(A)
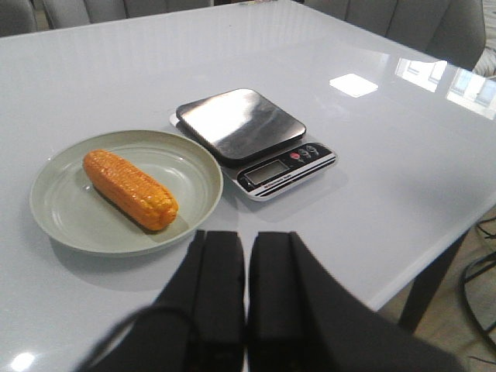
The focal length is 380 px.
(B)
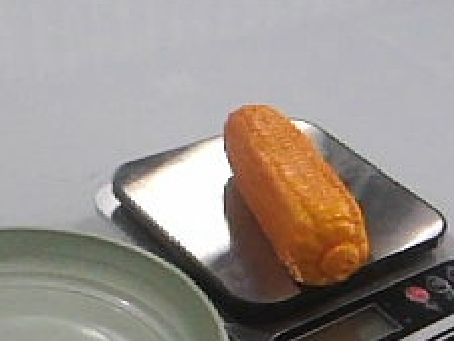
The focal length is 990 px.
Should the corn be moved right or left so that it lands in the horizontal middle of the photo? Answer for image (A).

Right

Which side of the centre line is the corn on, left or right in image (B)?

Right

